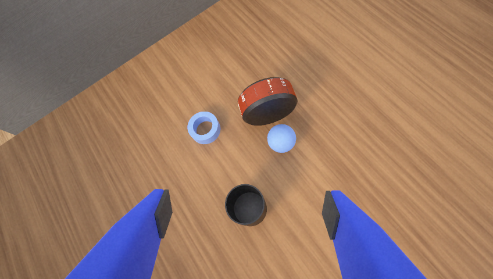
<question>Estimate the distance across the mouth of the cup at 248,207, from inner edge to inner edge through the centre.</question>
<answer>4.7 cm</answer>
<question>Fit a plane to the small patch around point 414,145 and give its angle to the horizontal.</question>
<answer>0 deg</answer>
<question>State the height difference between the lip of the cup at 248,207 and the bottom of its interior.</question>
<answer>5.3 cm</answer>
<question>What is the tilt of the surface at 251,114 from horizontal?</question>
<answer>89 deg</answer>
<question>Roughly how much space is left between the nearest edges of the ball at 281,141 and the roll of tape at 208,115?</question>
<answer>8.1 cm</answer>
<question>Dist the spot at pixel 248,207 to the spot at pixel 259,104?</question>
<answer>14.8 cm</answer>
